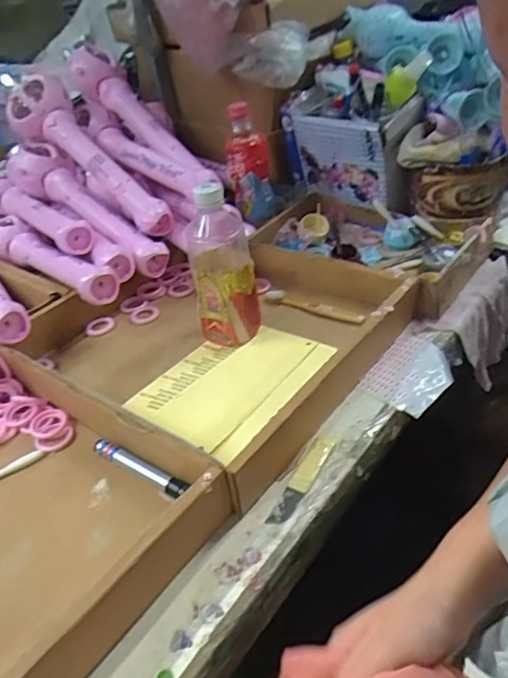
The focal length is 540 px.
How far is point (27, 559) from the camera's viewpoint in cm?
44.3

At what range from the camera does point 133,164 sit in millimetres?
811

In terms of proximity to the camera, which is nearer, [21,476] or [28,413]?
[21,476]

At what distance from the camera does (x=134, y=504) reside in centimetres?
46.7

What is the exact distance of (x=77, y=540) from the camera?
0.448m

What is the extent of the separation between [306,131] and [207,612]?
668 millimetres

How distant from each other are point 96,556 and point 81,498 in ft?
0.217

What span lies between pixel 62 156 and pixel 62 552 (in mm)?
600

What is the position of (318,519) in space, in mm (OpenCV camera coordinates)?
(54, 151, 450)

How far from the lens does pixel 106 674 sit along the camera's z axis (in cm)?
36.4

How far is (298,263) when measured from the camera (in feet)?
2.364

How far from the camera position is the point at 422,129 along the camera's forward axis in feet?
2.531

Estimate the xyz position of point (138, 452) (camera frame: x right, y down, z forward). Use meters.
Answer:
(-0.106, 0.105, 0.495)

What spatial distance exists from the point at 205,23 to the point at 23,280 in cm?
45.2

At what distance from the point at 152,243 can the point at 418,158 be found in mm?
383

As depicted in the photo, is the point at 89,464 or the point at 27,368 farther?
the point at 27,368

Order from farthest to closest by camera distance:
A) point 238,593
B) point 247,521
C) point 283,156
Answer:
point 283,156, point 247,521, point 238,593

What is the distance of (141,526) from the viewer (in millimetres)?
447

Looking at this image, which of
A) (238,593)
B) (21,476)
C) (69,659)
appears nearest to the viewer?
(69,659)

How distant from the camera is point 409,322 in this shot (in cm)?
64.3

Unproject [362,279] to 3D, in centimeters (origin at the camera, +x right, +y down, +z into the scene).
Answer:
(13.8, -7.5, 68.2)

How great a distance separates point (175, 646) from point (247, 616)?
54 millimetres

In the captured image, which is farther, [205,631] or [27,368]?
[27,368]
